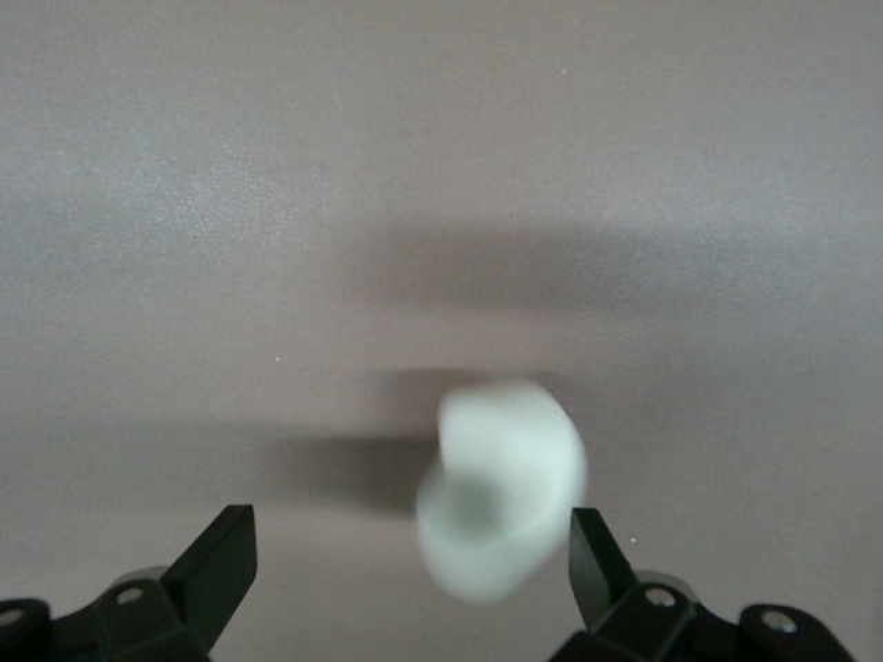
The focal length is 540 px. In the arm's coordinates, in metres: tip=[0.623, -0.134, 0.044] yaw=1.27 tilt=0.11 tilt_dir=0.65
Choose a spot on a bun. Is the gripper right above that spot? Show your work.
Bun: at (504, 486)
Spot straight below the gripper: (408, 474)
Error right in the picture: about 0.039 m
Error up in the picture: about -0.007 m
Picture right, in the arm's axes = (cos(yaw), sin(yaw)) = (cos(1.27), sin(1.27)) = (0.296, 0.955)
Picture up, in the arm's axes = (-sin(yaw), cos(yaw)) = (-0.955, 0.296)
Move = error right * picture right + error up * picture up = 0.039 * (0.296, 0.955) + (-0.007) * (-0.955, 0.296) = (0.018, 0.035) m
Goal = tip + move = (0.623, -0.134) + (0.018, 0.035) = (0.641, -0.099) m
Length of the move = sqrt(0.018^2 + 0.035^2) = 0.039 m
Lined up (within 0.02 m)? 0.039 >= 0.02, so no
